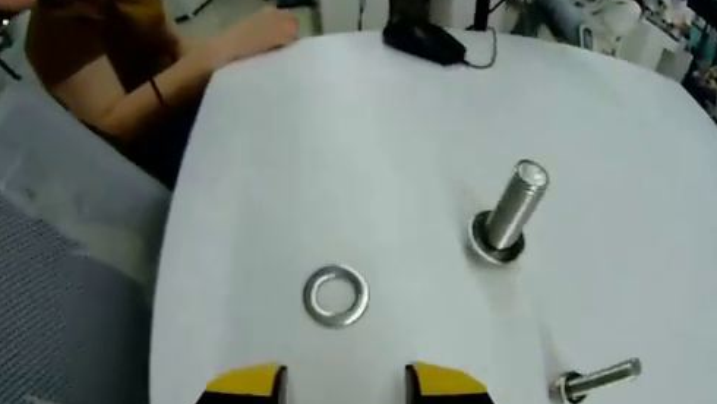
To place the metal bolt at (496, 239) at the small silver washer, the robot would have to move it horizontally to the left in the image.
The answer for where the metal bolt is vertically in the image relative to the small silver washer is up.
